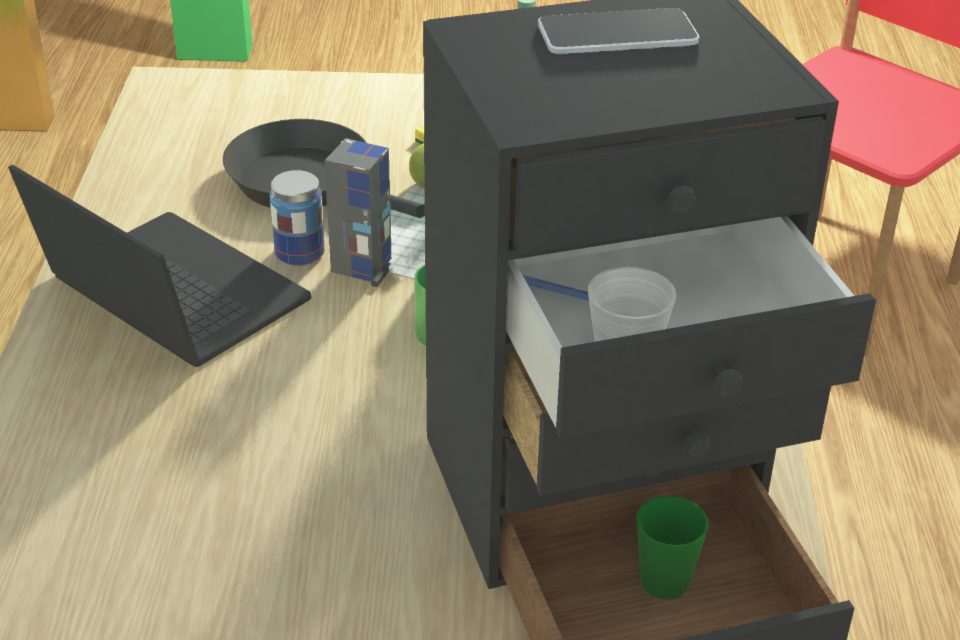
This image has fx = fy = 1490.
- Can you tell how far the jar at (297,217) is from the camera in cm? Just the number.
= 220
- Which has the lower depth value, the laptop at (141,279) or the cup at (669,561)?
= cup
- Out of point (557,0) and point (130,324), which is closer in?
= point (130,324)
